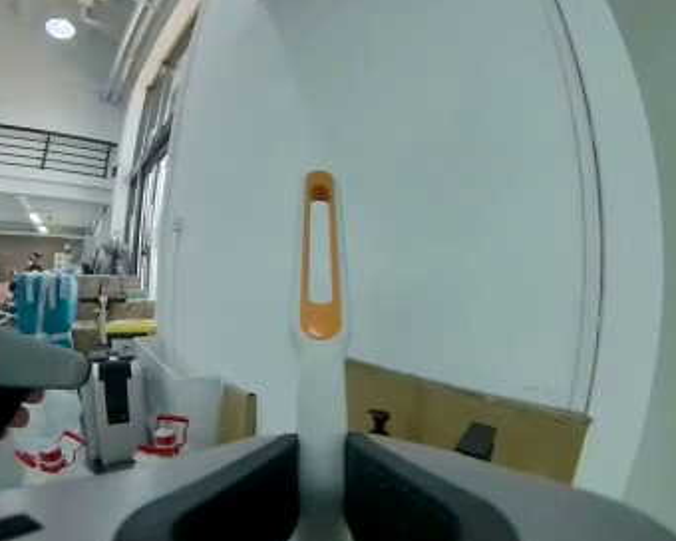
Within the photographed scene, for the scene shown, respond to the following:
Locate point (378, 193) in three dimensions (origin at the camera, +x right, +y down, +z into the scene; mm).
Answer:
(99, -187, 718)

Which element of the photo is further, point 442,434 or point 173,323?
point 173,323

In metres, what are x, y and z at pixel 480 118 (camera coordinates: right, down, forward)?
(0.294, -0.317, 0.558)

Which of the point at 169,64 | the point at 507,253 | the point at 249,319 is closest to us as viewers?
the point at 507,253

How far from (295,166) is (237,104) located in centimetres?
67.7

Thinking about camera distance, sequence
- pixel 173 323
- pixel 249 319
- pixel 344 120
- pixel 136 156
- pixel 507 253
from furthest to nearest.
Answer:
pixel 136 156
pixel 173 323
pixel 249 319
pixel 344 120
pixel 507 253

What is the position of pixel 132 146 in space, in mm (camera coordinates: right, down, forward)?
(-3712, -2313, 4617)

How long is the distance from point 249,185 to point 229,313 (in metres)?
0.52

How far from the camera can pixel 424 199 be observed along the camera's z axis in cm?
63.3

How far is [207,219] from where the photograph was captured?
1.40 m

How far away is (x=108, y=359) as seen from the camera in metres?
0.98

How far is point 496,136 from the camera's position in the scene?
536 millimetres

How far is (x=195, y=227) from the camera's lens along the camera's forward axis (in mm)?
1514

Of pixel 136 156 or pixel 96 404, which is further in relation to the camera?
pixel 136 156

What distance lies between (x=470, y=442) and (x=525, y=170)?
478 millimetres

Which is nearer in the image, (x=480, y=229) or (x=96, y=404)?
(x=480, y=229)

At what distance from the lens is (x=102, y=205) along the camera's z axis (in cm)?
488.8

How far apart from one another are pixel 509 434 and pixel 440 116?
25.85 inches

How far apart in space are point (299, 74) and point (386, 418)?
112.3cm

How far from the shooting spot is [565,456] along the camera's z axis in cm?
36.9

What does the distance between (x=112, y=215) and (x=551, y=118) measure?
19.150 ft

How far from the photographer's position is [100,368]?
91.9cm

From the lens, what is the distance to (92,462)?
2.829 ft
